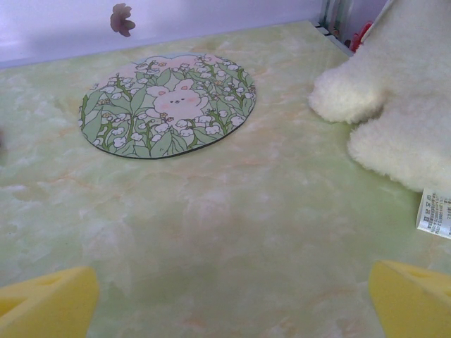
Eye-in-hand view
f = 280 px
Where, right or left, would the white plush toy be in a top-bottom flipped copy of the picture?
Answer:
right
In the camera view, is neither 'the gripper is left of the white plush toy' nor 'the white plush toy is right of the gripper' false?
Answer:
yes
